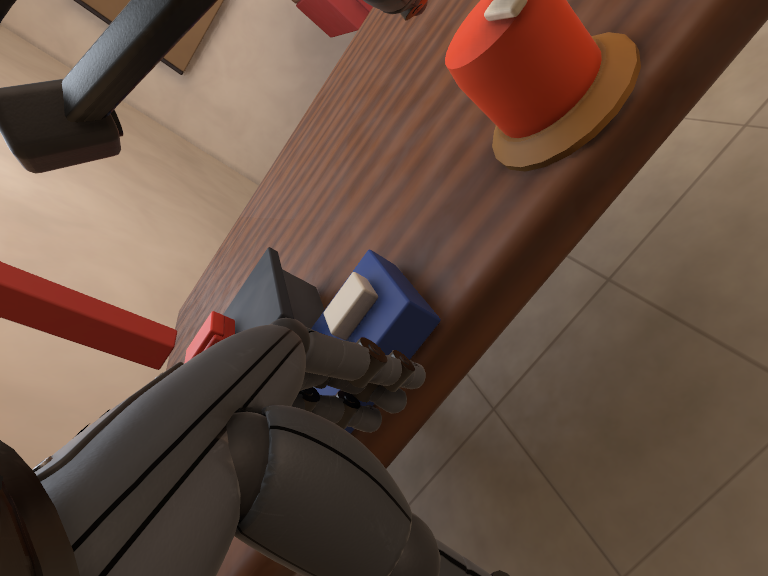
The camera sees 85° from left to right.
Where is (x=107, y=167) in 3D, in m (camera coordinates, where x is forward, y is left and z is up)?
(2.180, 1.427, 0.622)

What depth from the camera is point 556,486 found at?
934 millimetres

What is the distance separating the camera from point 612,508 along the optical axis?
833 mm

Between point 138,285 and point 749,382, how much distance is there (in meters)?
1.68

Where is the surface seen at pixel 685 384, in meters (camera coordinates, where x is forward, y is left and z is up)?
(0.832, -0.594, -0.190)

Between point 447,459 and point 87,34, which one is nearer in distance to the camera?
point 447,459

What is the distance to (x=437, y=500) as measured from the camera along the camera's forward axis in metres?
1.16

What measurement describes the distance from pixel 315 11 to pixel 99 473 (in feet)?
10.19

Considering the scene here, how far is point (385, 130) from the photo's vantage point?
511 mm

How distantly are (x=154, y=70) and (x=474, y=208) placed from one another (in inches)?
167.26

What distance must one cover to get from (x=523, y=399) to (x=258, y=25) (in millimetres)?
3913

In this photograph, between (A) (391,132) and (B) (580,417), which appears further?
(B) (580,417)

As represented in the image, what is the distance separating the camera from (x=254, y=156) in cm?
412.7

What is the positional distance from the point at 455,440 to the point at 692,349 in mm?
629

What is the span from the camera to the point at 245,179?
409.9cm

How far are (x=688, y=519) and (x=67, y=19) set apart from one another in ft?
15.24

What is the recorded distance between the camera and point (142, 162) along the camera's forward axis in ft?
8.51

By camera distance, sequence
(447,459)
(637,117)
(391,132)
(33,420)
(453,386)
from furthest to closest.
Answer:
(447,459), (33,420), (391,132), (453,386), (637,117)

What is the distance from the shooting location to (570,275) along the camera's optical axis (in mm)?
1155

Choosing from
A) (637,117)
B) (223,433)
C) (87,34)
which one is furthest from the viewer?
(87,34)

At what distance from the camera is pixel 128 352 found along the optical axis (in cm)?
32.4

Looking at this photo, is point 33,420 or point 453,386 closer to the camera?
point 453,386

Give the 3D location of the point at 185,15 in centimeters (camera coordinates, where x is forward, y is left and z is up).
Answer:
(10.0, 4.7, 6.4)
